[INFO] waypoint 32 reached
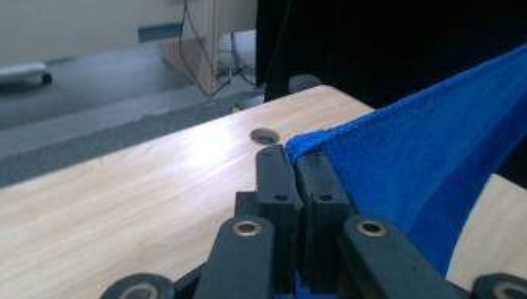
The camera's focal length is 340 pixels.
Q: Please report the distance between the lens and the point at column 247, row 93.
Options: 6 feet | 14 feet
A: 6 feet
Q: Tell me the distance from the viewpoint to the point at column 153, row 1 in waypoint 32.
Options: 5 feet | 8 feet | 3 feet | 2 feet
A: 5 feet
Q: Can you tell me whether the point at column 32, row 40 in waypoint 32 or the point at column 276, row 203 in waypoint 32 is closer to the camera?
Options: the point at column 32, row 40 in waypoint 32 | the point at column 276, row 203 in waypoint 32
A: the point at column 276, row 203 in waypoint 32
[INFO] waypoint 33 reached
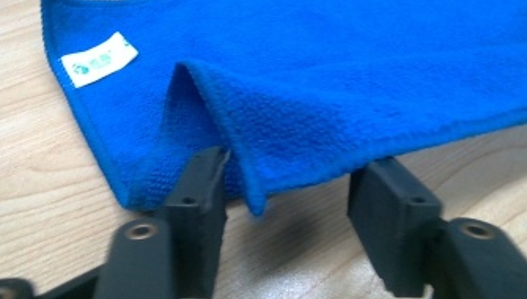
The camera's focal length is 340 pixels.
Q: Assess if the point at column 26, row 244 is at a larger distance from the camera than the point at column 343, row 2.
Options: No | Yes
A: No
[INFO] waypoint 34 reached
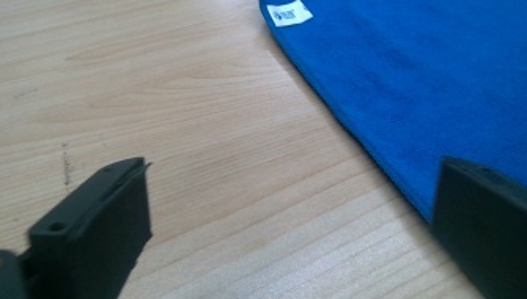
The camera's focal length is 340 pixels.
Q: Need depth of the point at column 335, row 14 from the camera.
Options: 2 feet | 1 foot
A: 1 foot
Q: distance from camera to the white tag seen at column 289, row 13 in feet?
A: 1 foot.
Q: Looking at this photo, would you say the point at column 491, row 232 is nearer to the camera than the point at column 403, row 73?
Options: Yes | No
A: Yes
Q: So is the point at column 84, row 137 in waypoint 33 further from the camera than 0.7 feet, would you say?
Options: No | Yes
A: No
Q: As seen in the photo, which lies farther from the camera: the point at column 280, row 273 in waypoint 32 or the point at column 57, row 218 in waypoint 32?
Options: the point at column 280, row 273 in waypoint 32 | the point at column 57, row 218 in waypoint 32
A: the point at column 57, row 218 in waypoint 32
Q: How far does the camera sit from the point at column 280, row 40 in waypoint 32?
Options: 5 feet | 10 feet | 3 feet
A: 5 feet
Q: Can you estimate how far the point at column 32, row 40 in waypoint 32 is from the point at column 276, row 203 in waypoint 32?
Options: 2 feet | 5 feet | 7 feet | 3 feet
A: 5 feet
